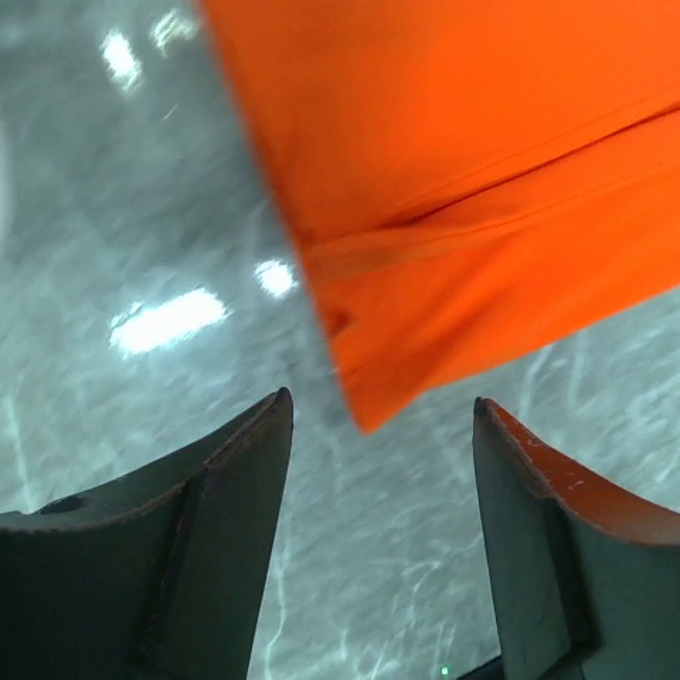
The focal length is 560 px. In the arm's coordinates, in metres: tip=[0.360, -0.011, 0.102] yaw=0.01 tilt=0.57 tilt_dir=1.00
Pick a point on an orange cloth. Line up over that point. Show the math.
Orange cloth: pixel (497, 173)
Where the gripper would land: (318, 304)
Gap right in the image ≈ 0.075 m
Gap up in the image ≈ 0.049 m
Image right, in the arm's axes = (cos(yaw), sin(yaw)) = (cos(0.01), sin(0.01)) = (1.000, 0.010)
Image up, in the arm's axes = (-sin(yaw), cos(yaw)) = (-0.010, 1.000)
Move = gap right × image right + gap up × image up = 0.075 × (1.000, 0.010) + 0.049 × (-0.010, 1.000) = (0.075, 0.050) m
Goal = tip + move = (0.360, -0.011) + (0.075, 0.050) = (0.435, 0.039) m
Distance to move = √(0.075² + 0.050²) = 0.090 m
Already lined up (within 0.02 m)? 0.090 ≥ 0.02, so no
